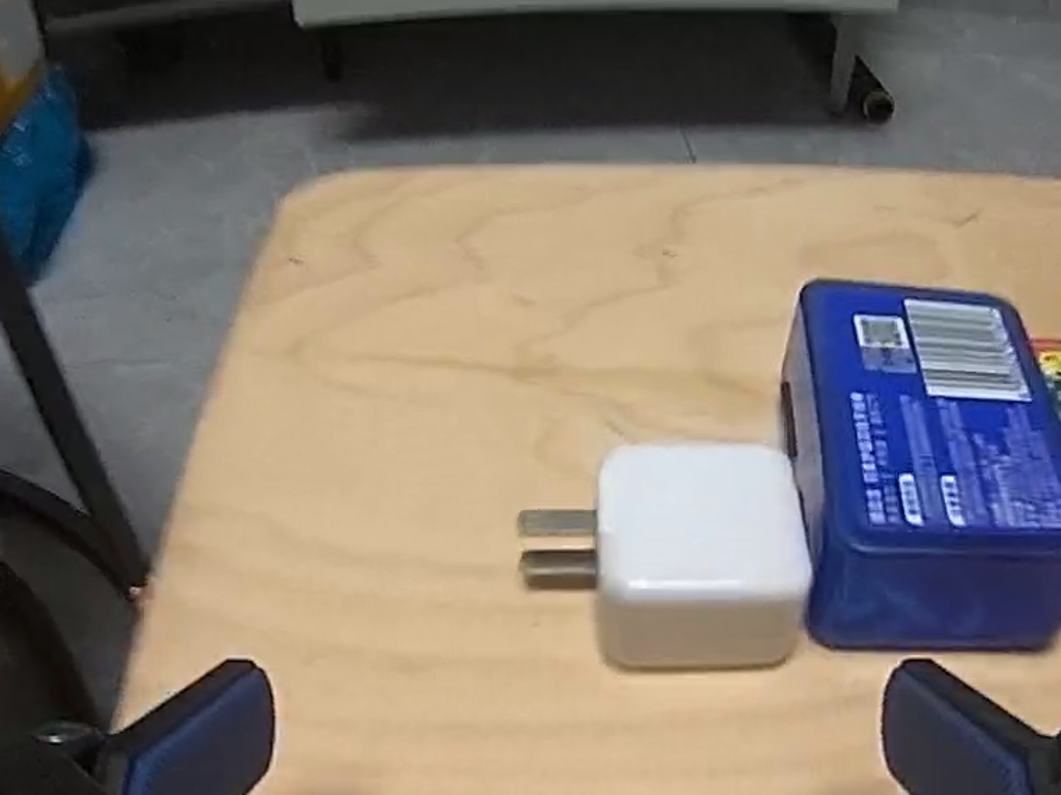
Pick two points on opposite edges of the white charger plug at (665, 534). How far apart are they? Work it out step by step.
Physical span ~ 4.6 cm
Edges: (665, 445), (665, 668)
Span in pixels = 668 - 445 = 223 px
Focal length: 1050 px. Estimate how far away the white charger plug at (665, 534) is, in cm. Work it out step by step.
Distance = focal length * physical span / span in pixels = 1050 * 4.6 / 223 = 21.7 cm
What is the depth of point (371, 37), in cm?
130.3
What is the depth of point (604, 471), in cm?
21.4
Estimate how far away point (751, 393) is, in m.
0.272
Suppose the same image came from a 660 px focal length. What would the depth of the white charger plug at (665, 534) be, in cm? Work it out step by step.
Distance = focal length * physical span / span in pixels = 660 * 4.6 / 223 = 13.6 cm
